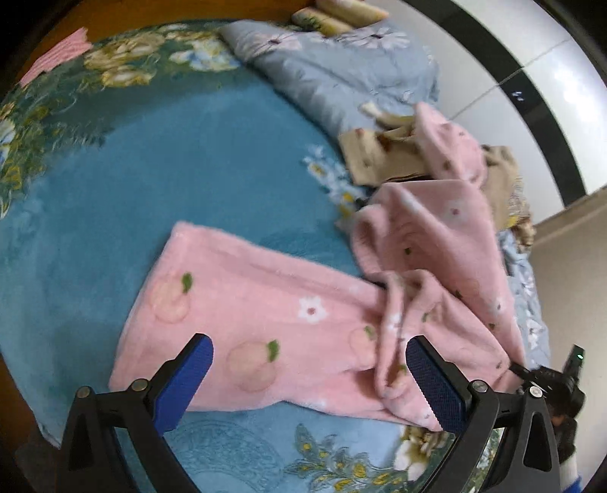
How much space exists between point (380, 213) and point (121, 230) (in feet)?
1.020

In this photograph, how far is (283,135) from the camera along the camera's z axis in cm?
35.7

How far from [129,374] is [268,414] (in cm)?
13.9

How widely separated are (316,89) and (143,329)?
47.9 cm

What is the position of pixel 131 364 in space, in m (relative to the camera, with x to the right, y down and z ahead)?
(-0.151, 0.088, 0.145)

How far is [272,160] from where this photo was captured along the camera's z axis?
32.4 centimetres

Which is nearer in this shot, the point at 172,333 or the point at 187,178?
the point at 172,333

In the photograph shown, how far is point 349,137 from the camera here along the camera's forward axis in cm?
38.1

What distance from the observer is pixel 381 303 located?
10.13 inches

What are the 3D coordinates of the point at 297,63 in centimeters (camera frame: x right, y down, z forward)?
(-1.9, -42.1, 36.3)

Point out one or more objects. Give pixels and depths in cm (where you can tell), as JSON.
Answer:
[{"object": "teal floral blanket", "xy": [171, 163], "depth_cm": 24.0}, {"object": "smooth grey-blue quilt", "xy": [334, 72], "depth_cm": 41.1}, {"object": "tan garment", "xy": [374, 154], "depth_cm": 38.2}, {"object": "pink fleece garment", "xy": [266, 303]}]

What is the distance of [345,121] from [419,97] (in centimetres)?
65.6

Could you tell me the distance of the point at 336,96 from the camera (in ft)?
1.258

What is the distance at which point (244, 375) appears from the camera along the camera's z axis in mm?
183

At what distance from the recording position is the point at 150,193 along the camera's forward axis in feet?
0.712

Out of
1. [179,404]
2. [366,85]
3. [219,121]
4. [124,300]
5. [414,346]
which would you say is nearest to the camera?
[179,404]

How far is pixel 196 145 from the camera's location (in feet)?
0.877

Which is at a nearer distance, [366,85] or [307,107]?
[307,107]
